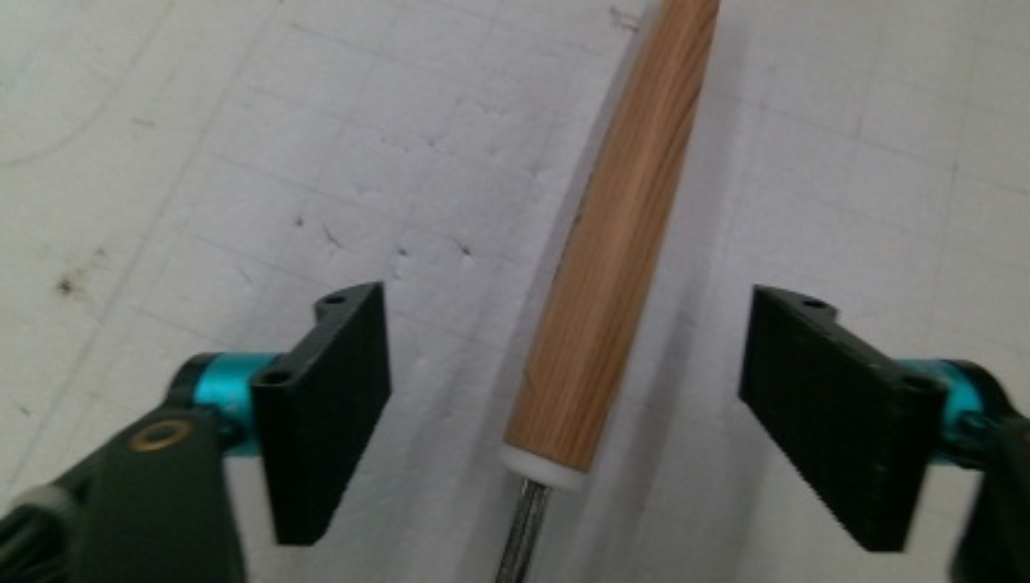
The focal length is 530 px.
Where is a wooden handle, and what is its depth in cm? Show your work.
Location: (603, 280)
Opposite edges: (579, 214), (662, 240)
Apparent size = √((662 − 579)² + (240 − 214)²) = 87 px
Actual size ≈ 1.7 cm
Depth = focal length × actual size / apparent size = 530 × 1.7 / 87 = 10.4 cm
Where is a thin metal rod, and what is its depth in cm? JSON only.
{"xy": [528, 523], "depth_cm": 8.2}
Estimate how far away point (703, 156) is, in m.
0.127
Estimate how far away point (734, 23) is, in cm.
13.6
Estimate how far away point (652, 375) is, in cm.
11.4
